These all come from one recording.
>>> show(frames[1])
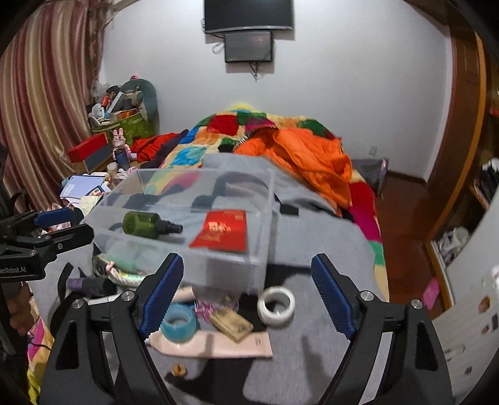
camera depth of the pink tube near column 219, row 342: 14.8 centimetres
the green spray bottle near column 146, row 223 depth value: 24.6 centimetres
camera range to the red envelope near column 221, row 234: 20.9 centimetres
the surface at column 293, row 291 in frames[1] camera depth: 20.0 centimetres
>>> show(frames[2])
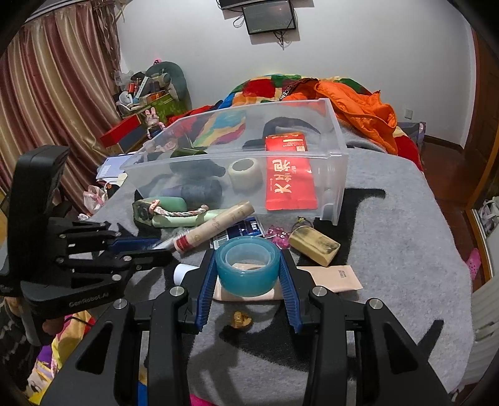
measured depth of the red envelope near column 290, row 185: 15.6 centimetres
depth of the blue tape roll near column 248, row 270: 9.7 centimetres
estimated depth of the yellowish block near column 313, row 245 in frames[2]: 14.2 centimetres
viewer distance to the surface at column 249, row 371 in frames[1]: 13.2 centimetres
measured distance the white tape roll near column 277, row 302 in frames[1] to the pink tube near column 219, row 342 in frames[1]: 7.9 centimetres
